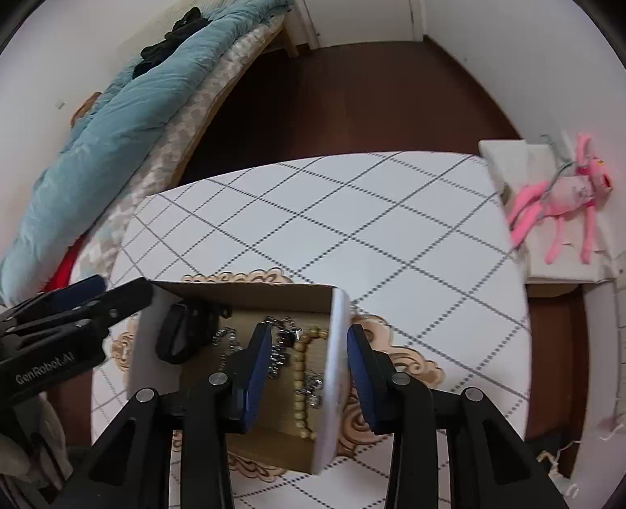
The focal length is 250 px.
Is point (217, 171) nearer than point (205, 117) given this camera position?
No

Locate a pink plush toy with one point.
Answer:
(562, 198)

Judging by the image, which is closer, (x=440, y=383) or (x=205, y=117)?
(x=440, y=383)

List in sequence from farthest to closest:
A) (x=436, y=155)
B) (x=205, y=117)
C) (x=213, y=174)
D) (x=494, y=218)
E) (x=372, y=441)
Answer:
(x=213, y=174), (x=205, y=117), (x=436, y=155), (x=494, y=218), (x=372, y=441)

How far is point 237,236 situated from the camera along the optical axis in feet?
0.91

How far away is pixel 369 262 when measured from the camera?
0.23m

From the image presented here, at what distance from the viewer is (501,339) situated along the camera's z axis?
16.2 centimetres

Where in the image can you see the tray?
(395, 356)

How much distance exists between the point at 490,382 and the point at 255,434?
201 mm

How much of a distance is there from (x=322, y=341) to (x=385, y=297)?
0.07 metres

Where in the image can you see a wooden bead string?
(300, 381)

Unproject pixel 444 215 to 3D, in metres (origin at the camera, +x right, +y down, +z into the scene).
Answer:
(0.132, -0.041, 0.225)

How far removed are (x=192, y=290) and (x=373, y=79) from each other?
4.708 feet

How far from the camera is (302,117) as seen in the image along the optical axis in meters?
1.07

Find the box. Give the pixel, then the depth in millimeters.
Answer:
(148,336), 185 millimeters

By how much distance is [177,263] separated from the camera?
0.939ft

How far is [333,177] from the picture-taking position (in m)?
0.28

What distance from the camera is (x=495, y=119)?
2.644 feet

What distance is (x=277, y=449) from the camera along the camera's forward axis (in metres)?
0.13

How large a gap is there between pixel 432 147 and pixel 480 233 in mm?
793

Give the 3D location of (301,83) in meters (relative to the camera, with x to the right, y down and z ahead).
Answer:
(-0.063, -1.034, 1.255)
